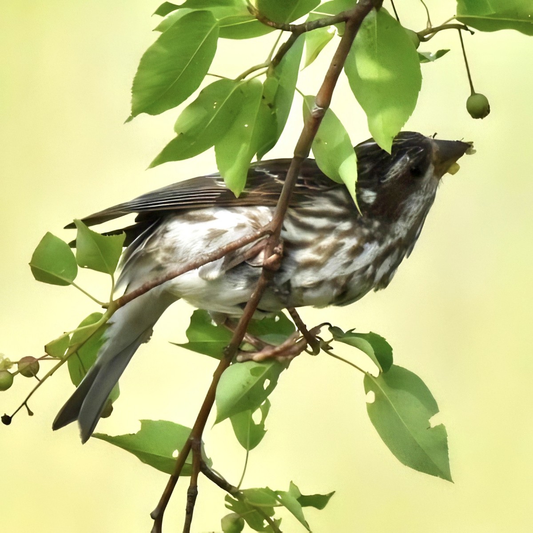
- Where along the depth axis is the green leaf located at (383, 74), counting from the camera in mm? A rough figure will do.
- about 258 mm
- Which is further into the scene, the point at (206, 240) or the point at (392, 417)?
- the point at (206, 240)
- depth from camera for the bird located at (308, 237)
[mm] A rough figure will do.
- about 329 mm
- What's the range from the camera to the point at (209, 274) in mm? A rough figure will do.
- about 333 mm
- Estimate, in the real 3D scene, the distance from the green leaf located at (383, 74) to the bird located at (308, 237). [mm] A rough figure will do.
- about 83 mm
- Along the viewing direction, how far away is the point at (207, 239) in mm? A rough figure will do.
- about 340 mm
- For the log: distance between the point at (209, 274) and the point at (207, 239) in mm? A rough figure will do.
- about 14 mm
